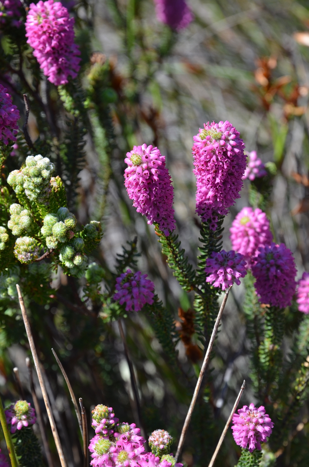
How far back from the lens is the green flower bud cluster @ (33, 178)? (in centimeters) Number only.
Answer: 31.9
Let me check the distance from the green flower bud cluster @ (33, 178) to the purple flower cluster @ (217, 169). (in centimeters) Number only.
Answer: 9.6
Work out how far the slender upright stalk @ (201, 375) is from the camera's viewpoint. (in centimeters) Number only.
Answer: 33.0
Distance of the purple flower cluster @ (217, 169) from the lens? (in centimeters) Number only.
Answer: 32.3
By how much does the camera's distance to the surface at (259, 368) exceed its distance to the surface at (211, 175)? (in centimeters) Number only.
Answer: 9.6
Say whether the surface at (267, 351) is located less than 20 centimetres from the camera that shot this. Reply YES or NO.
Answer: NO
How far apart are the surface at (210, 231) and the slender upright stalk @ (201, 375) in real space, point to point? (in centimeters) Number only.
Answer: 8.2
